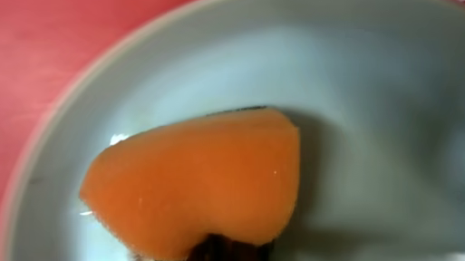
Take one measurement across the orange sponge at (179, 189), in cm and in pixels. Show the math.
True size ~ 6.9 cm
Opposite edges: (90, 207), (299, 167)
Apparent size = sqrt((299 - 90)**2 + (207 - 167)**2) = 213 px
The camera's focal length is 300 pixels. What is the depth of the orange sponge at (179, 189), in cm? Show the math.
Distance from the camera = focal length * true size / apparent size = 300 * 6.9 / 213 = 9.7 cm
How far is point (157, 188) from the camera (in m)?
0.09
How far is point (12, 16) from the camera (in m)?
0.10
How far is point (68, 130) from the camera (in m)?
0.10
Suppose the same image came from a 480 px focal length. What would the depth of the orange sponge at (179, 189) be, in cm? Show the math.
Distance from the camera = focal length * true size / apparent size = 480 * 6.9 / 213 = 15.5 cm
